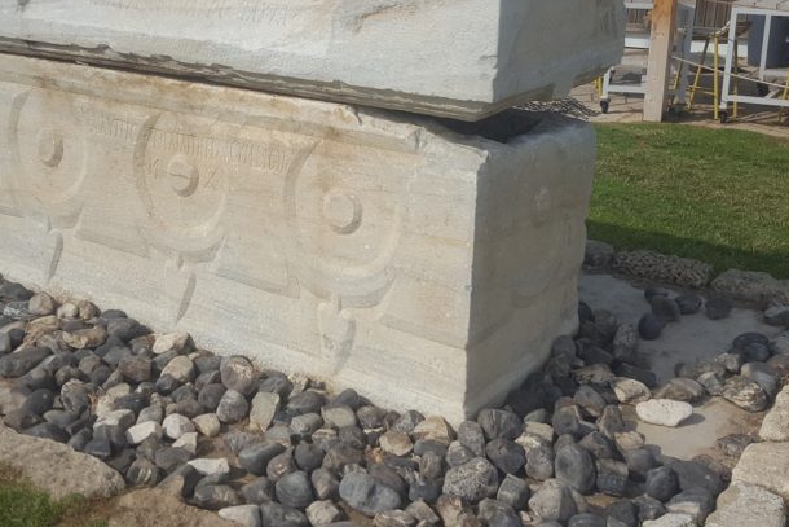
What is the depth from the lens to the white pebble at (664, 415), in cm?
291.6
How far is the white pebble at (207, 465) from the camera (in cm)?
263.9
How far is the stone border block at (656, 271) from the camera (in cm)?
402.7
